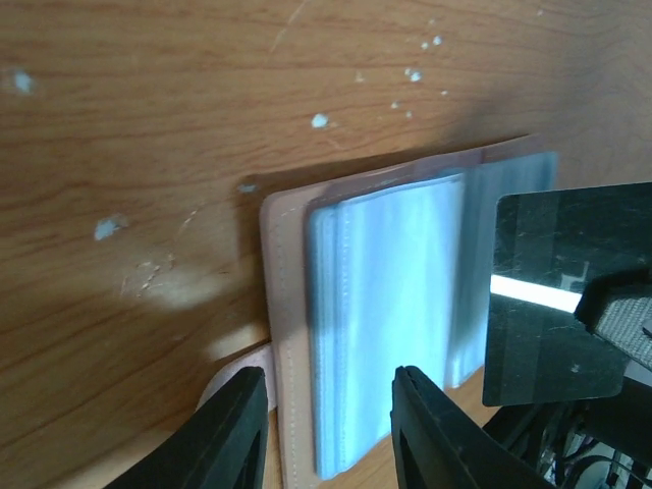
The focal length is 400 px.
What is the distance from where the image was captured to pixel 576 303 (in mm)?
139

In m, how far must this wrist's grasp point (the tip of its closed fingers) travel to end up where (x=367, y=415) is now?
0.046

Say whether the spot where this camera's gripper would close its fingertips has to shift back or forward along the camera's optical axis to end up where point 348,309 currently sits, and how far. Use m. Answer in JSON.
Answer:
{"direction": "forward", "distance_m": 0.019}

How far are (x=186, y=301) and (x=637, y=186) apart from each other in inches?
5.42

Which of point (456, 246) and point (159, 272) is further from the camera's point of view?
point (456, 246)

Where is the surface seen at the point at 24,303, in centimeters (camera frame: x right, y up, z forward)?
(-5.4, -1.0, 7.1)

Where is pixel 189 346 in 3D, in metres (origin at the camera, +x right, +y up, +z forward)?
(-0.032, -0.024, 0.095)

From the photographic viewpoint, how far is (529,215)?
12.6 centimetres

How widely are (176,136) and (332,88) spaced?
4.4cm

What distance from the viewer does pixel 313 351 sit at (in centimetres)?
11.3

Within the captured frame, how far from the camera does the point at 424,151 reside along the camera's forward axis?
0.137 metres

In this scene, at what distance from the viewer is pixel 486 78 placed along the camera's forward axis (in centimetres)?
15.1

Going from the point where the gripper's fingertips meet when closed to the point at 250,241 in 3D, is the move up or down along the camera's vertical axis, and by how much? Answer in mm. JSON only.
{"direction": "up", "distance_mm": 36}

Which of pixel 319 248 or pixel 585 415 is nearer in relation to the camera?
pixel 319 248

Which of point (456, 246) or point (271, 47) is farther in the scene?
point (456, 246)

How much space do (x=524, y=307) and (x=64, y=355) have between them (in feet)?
0.447

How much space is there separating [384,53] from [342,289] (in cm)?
6.8

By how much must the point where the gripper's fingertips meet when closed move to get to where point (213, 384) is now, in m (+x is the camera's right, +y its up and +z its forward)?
(-0.029, -0.001, 0.006)

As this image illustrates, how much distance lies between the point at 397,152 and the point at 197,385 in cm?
9.0

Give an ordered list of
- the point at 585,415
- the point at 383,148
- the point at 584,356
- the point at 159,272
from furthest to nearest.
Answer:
the point at 585,415, the point at 584,356, the point at 383,148, the point at 159,272

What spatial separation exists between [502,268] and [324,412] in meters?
0.075

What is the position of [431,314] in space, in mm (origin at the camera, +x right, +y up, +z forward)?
(38, -24, 141)

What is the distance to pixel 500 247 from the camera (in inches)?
5.15

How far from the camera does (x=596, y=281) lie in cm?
13.6

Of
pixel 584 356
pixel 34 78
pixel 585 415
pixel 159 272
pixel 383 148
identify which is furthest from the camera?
pixel 585 415

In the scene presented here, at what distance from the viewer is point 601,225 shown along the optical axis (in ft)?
0.420

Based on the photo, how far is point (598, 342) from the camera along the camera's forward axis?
144mm
